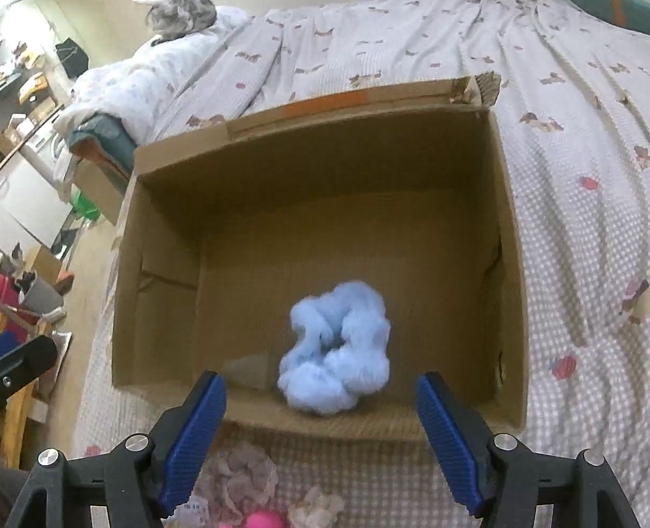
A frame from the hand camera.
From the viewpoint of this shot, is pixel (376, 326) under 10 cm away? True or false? False
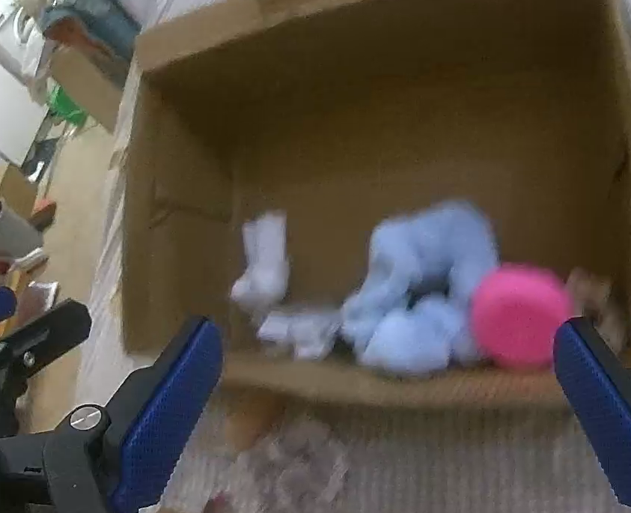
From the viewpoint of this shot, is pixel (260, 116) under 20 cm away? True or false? False
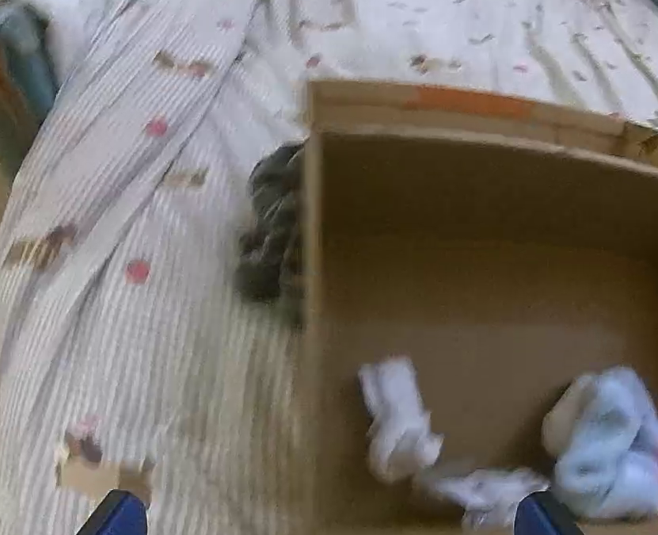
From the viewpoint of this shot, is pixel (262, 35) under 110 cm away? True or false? True
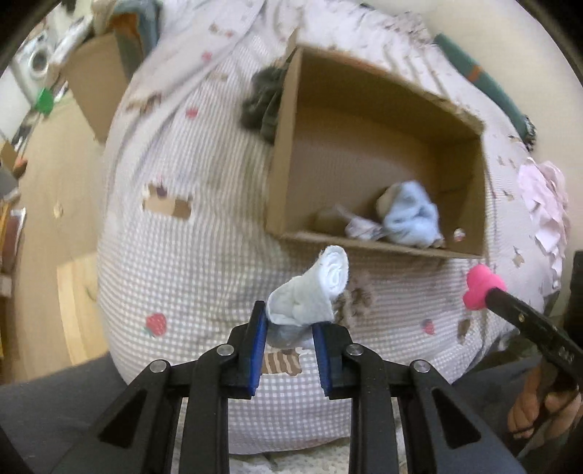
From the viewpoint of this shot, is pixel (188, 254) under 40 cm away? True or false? True
